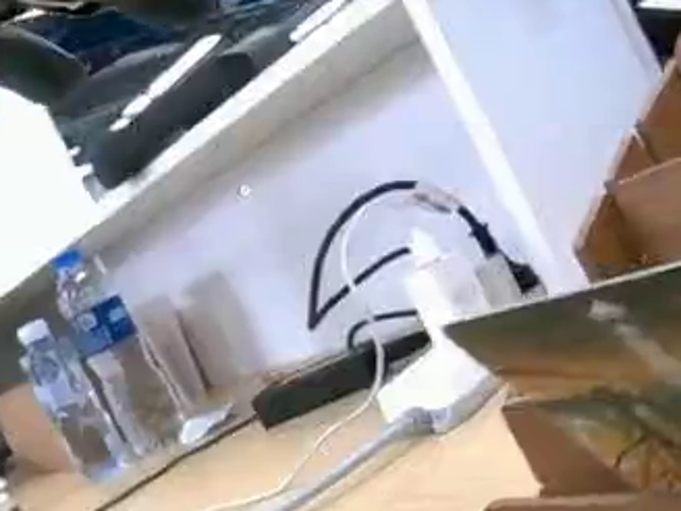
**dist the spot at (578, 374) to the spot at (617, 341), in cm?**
1.2 centimeters

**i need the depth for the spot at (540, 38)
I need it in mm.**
596 millimeters

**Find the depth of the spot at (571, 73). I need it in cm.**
60.7 centimeters

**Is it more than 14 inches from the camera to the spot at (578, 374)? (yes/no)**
No

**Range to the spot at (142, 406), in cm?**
87.7 centimeters

